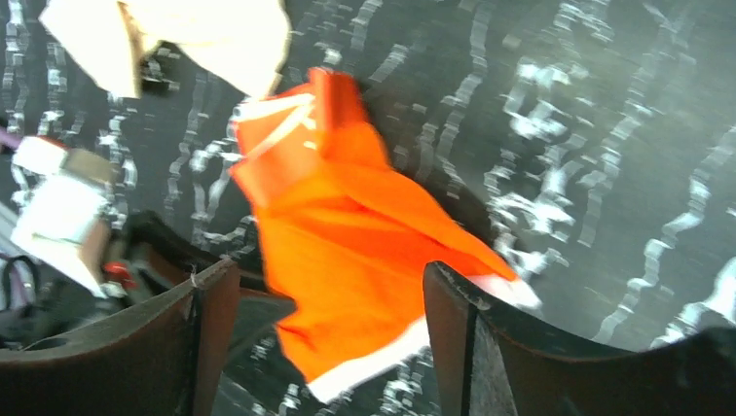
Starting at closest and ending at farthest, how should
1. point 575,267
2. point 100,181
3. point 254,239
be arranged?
point 100,181 → point 575,267 → point 254,239

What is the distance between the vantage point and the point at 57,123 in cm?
41.0

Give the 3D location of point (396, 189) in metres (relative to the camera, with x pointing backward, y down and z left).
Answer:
(-0.259, -0.011, -0.017)

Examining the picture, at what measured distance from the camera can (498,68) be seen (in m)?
0.247

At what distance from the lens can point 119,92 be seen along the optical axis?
33.5cm

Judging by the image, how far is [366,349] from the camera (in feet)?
0.978

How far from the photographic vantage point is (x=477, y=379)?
0.086 metres

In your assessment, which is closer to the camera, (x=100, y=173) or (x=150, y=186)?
(x=100, y=173)

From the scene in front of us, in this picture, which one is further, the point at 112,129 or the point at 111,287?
the point at 112,129

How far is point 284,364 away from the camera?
14.12 inches

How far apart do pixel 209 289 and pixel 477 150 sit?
0.193 metres

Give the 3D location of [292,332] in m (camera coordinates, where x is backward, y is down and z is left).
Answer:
(-0.316, 0.095, 0.057)

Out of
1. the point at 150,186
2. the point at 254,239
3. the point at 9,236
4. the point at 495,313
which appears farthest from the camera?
the point at 9,236

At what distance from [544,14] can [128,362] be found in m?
0.250

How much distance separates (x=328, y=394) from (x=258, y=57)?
25.4cm

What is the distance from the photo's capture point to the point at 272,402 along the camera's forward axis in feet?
1.229

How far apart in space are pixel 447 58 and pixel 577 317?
0.175 meters

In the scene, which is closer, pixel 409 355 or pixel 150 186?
pixel 409 355

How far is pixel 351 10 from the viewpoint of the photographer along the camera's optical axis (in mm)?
273

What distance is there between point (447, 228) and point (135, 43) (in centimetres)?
28.9

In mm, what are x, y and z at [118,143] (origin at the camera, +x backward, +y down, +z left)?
(-382, -60, 232)

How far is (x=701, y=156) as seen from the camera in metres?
0.219

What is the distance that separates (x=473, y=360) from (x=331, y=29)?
24.8 cm
